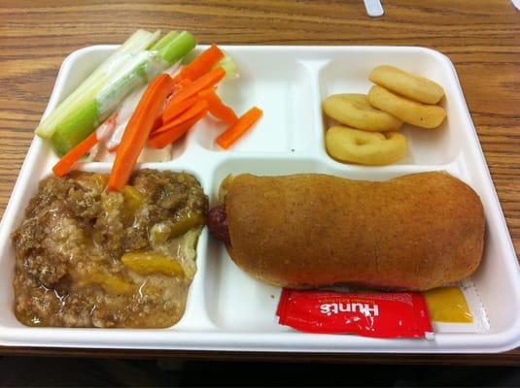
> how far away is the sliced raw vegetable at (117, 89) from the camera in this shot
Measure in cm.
40.5
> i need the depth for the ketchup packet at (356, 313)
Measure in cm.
33.9
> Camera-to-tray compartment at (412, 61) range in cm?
43.7
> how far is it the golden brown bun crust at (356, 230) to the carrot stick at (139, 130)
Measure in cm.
13.2
